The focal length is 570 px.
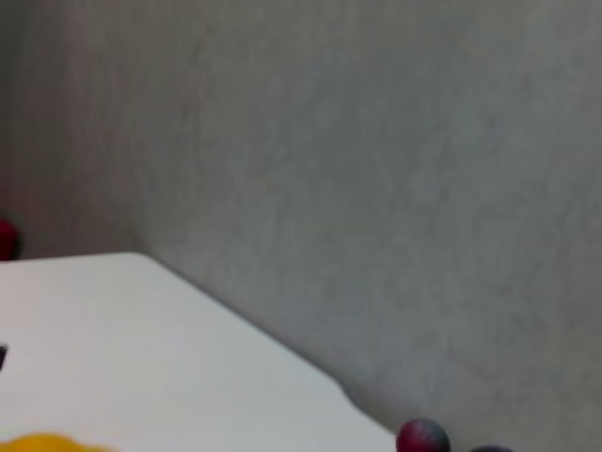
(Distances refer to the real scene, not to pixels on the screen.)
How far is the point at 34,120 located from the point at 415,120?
0.828 meters

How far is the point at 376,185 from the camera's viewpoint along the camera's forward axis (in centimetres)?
63.6

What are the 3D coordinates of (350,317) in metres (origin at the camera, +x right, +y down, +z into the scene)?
(0.051, 0.107, 0.675)

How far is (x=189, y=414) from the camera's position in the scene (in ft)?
1.778

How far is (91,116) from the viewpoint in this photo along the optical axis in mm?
984

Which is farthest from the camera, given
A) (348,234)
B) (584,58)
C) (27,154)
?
(27,154)

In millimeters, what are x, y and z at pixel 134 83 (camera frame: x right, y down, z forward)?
(-271, -225, 896)

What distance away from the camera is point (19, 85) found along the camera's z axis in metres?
1.136

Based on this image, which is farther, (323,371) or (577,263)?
(323,371)

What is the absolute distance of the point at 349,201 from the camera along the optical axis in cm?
66.2

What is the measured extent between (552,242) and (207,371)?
377 mm

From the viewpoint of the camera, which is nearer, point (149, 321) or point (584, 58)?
point (584, 58)

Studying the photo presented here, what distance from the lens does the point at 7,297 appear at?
2.148 ft

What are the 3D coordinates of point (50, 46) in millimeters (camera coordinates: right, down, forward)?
(-466, -328, 1042)

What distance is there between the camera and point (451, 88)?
0.571 m

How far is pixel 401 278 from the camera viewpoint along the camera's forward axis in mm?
626

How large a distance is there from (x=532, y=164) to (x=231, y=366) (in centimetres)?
38.4

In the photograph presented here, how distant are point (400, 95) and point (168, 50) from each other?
394mm

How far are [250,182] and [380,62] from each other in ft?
0.790

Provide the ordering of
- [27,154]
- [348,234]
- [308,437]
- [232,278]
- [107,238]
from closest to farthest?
[308,437]
[348,234]
[232,278]
[107,238]
[27,154]

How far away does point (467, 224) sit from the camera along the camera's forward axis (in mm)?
572

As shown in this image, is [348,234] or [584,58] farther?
[348,234]

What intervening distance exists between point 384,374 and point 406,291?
103 mm
